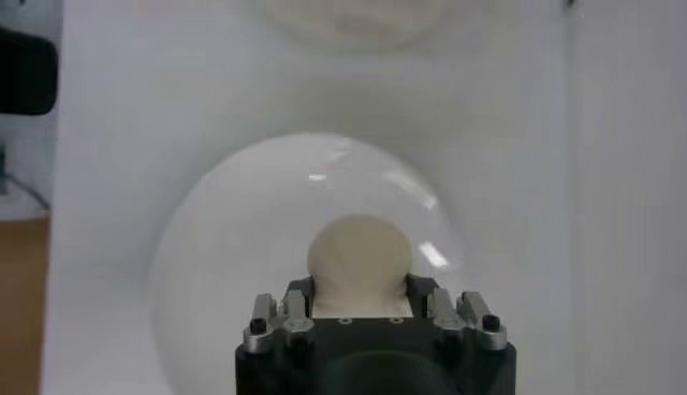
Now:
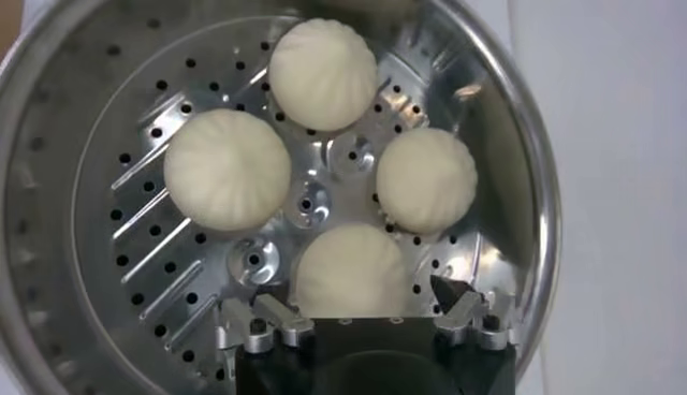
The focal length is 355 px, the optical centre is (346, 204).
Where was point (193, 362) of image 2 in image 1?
out of view
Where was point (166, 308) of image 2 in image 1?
out of view
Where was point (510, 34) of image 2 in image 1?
out of view
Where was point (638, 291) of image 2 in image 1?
out of view
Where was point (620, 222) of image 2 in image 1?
out of view
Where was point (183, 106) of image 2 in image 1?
out of view
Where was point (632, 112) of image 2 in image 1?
out of view
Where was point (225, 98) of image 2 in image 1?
out of view
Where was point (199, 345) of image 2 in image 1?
out of view
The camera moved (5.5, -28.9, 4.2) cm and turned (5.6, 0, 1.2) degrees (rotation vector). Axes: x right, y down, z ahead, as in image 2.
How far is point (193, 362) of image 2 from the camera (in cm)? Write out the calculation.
Same point in image 1: out of view, so can't triangulate
Depth by eye ≈ 21.1 cm
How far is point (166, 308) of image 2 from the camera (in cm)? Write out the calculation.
Same point in image 1: out of view, so can't triangulate
Depth by eye ≈ 21.2 cm
